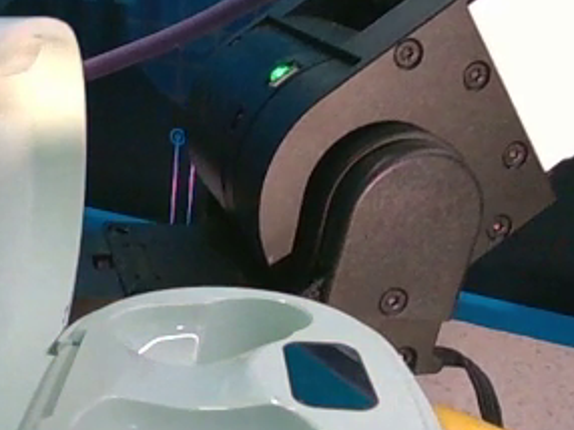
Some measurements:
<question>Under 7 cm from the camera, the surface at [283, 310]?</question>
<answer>No</answer>
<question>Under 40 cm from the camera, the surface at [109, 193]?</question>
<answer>No</answer>
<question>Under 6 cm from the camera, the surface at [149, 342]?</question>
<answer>No</answer>
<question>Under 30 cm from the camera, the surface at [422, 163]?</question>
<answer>Yes</answer>
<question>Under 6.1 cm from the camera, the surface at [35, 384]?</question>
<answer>No</answer>
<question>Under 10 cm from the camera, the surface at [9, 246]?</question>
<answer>Yes</answer>
